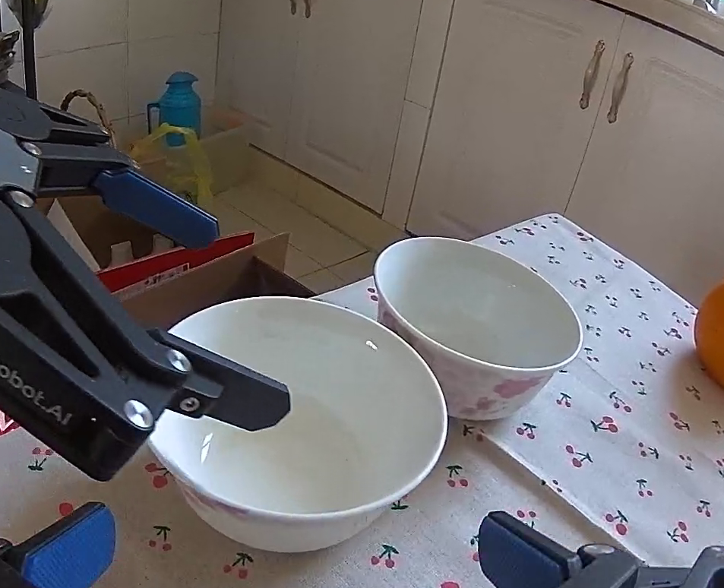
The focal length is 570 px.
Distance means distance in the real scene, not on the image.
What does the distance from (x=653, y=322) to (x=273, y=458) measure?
1.053ft

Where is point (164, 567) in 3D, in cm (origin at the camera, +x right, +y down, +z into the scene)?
(-7.2, 10.0, 18.1)

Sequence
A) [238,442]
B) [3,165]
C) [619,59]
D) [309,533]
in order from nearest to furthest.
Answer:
[3,165], [309,533], [238,442], [619,59]

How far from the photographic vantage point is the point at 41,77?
51.88 inches

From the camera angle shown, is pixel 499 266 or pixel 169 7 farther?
pixel 169 7

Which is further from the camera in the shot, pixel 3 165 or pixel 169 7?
pixel 169 7

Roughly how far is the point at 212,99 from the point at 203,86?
0.061 metres

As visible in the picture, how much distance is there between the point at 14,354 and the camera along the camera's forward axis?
0.096 m

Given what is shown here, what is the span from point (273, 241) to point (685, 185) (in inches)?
28.89

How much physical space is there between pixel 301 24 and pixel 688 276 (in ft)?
3.709

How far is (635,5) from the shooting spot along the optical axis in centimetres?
81.8

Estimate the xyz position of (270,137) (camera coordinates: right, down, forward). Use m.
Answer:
(-0.271, -0.484, 1.681)

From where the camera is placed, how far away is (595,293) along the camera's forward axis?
0.412 meters

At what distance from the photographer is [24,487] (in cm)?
19.4

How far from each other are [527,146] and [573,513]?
3.265 feet

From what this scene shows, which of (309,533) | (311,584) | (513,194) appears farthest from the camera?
(513,194)

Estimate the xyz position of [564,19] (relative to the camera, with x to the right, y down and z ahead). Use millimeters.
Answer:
(396, -537, 952)

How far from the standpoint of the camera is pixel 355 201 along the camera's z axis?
1523 mm

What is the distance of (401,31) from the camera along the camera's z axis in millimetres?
1224

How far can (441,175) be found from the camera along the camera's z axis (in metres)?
1.292

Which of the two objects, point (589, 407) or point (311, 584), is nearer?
point (311, 584)

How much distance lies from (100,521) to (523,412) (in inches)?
9.10

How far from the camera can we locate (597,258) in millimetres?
462
